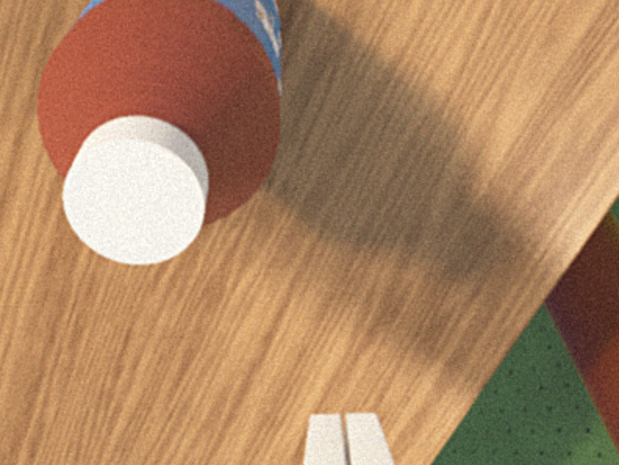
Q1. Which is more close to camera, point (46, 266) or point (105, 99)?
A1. Point (105, 99)

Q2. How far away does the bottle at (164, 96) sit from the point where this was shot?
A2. 7.5 in

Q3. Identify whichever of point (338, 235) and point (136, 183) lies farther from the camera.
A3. Point (338, 235)

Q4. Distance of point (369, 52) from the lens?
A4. 12.6 in

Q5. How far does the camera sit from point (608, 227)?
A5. 27.8 in

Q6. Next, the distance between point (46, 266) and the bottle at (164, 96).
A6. 7.6 in

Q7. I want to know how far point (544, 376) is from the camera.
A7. 37.4 in

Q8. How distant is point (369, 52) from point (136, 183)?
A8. 6.5 in

